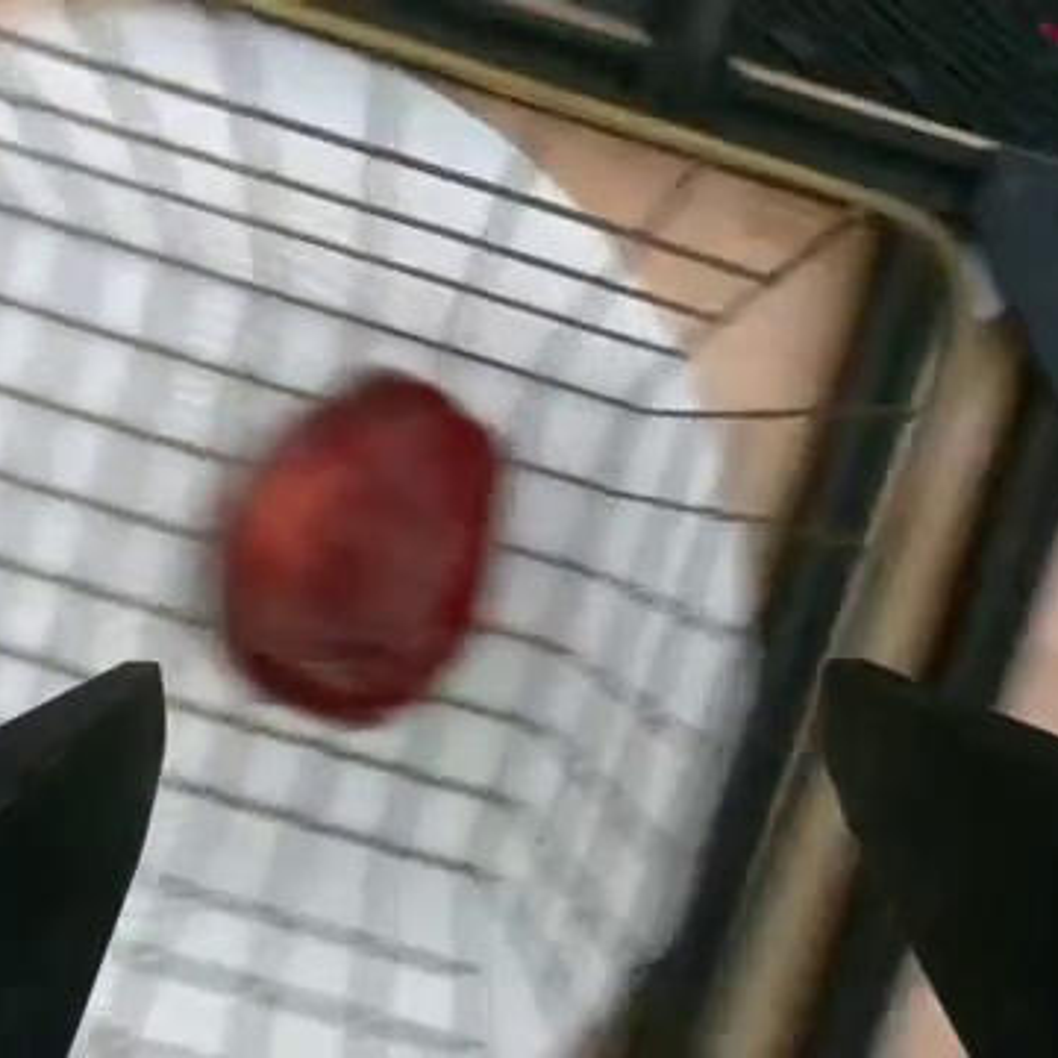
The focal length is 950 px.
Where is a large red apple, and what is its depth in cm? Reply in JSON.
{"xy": [357, 530], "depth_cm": 21.2}
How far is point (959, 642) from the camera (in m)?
0.278
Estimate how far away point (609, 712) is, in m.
0.290
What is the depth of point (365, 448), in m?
0.217
